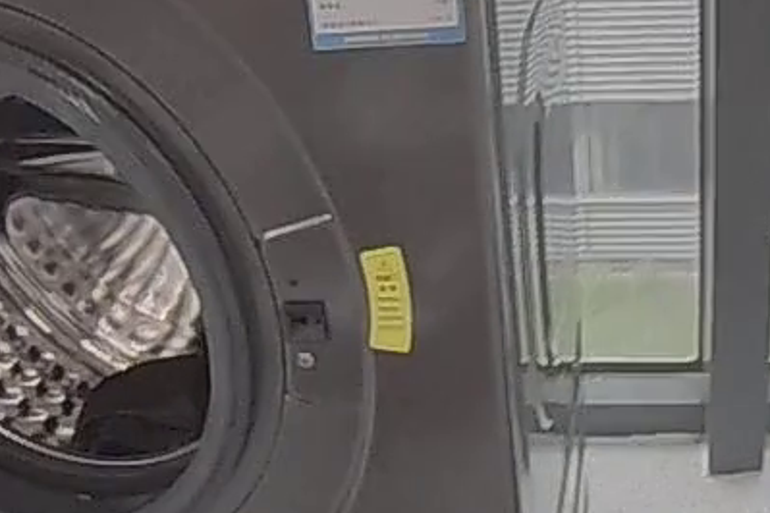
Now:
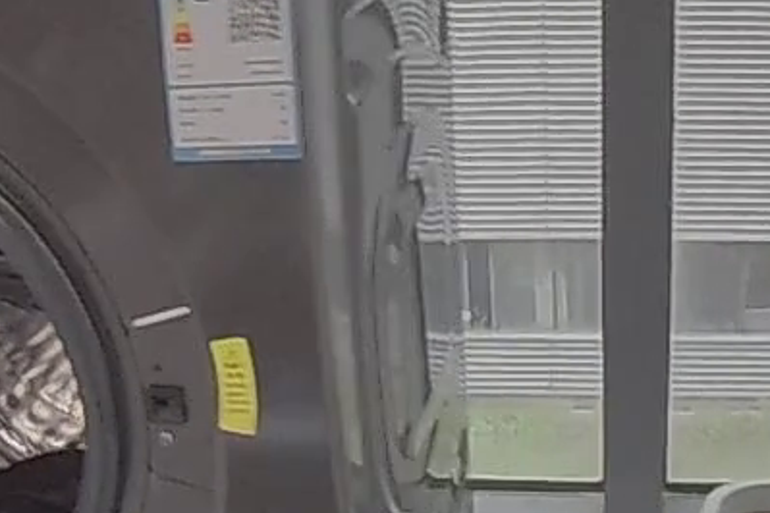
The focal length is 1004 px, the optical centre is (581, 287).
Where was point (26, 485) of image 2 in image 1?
[123, 402]
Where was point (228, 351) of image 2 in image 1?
[380, 262]
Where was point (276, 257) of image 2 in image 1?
[435, 152]
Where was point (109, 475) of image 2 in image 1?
[239, 396]
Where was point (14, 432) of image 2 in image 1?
[98, 342]
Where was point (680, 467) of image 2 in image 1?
out of view
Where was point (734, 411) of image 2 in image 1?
out of view
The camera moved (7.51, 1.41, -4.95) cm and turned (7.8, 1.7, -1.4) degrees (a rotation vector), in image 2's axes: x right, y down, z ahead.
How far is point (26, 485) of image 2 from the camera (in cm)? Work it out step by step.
Same point in image 1: (123, 402)
Lens distortion: too large to triangulate
Depth by eye ≈ 74.6 cm
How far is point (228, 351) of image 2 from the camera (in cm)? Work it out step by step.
Same point in image 1: (380, 262)
Lens distortion: too large to triangulate
Depth by eye ≈ 50.9 cm
